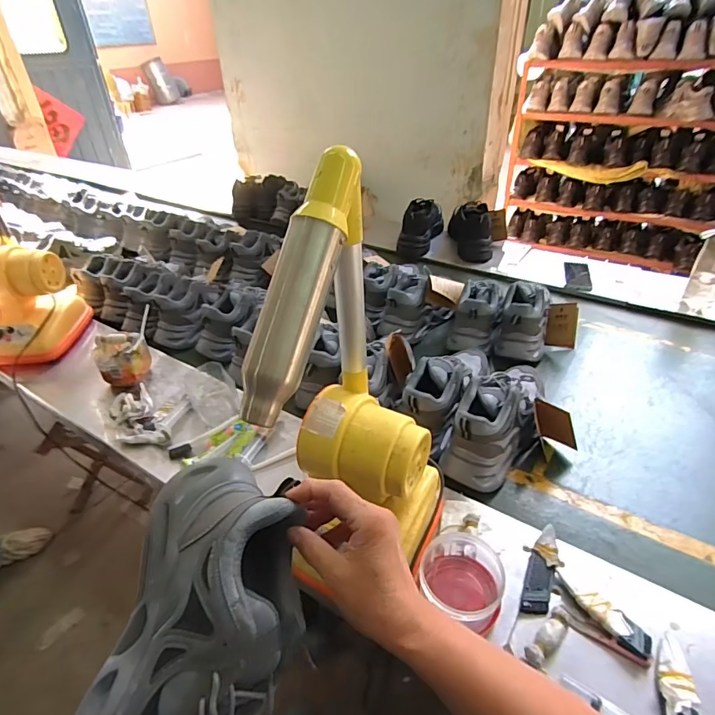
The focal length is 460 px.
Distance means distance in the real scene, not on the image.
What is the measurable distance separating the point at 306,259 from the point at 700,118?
2.495 metres

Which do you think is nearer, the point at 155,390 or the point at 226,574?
the point at 226,574

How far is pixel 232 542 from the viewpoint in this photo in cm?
36.5

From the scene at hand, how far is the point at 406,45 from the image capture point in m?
1.583

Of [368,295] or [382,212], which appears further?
[382,212]

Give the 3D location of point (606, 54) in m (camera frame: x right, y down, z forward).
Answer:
(1.164, -1.417, 2.158)

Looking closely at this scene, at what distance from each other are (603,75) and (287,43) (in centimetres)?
152.4

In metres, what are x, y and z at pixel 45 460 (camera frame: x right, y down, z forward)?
(-1.257, 0.416, 1.861)

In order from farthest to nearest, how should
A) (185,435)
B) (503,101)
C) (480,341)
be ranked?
(503,101), (480,341), (185,435)

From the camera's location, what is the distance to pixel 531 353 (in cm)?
102.1

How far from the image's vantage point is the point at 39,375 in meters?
1.031

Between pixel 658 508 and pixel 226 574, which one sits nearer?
pixel 226 574

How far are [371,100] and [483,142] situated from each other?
45.8cm

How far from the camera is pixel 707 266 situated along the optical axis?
3.755ft

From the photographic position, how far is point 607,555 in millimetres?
666

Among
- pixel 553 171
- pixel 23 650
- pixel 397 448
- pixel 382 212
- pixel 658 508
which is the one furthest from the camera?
pixel 553 171

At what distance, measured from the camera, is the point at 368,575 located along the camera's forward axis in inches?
13.53

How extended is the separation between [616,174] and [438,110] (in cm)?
121.8

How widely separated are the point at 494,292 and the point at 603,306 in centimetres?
32.0

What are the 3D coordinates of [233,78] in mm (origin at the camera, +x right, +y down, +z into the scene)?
(-547, -1230, 2030)

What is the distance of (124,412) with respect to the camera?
2.806 feet

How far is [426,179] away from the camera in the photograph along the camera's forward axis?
1.765m

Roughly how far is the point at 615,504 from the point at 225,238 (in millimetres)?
1213
